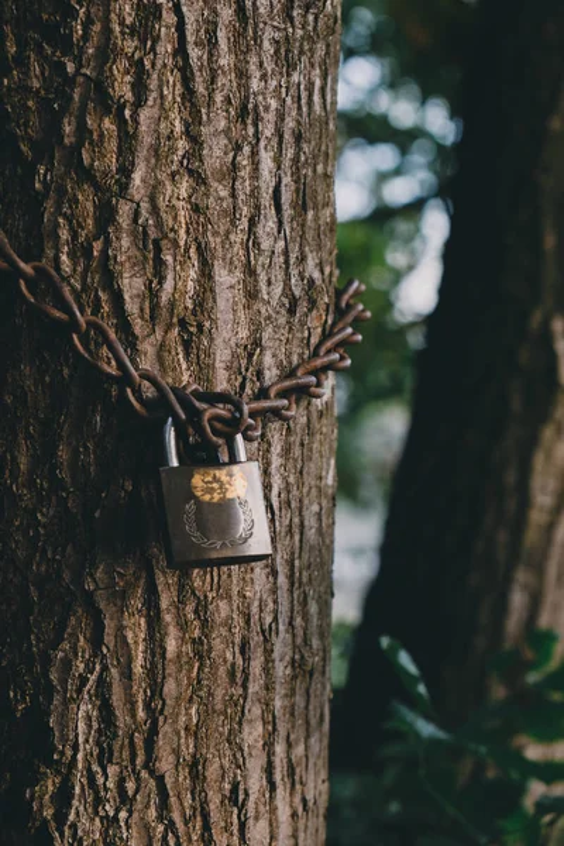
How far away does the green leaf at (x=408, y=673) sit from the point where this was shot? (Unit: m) Approximately 0.882 m
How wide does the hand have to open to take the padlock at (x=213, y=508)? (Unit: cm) Approximately 5.2 cm
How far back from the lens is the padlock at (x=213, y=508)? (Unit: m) Approximately 0.596 m
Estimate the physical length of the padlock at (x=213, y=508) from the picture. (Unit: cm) Approximately 8.0 cm
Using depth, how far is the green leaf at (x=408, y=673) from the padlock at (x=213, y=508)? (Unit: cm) Approximately 34.6 cm
